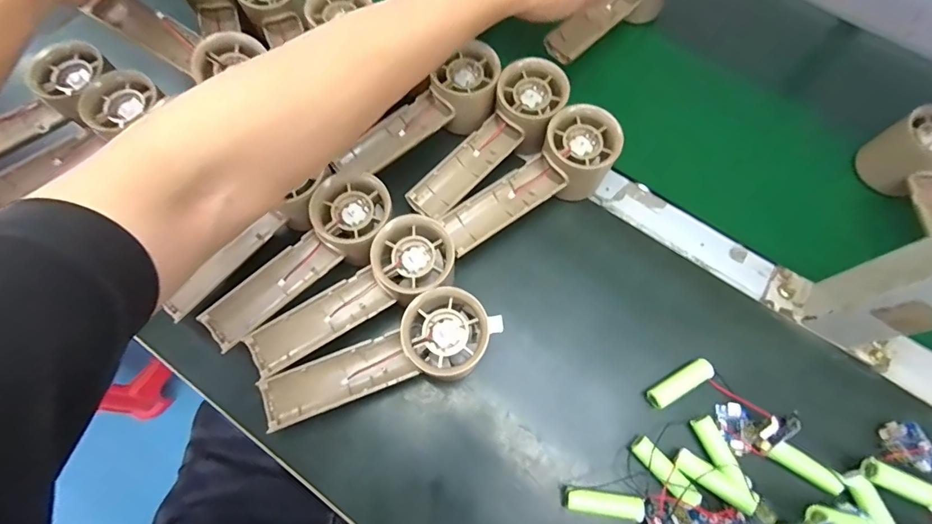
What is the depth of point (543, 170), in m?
0.33
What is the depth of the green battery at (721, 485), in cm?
28.6
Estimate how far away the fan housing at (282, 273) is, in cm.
32.1
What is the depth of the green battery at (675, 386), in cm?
32.1
